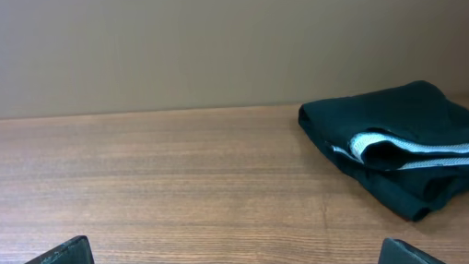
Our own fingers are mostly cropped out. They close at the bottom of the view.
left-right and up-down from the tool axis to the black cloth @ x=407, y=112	Right by 24.0 centimeters, then down by 7.0 centimeters
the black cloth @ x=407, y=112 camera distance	43.6 centimeters
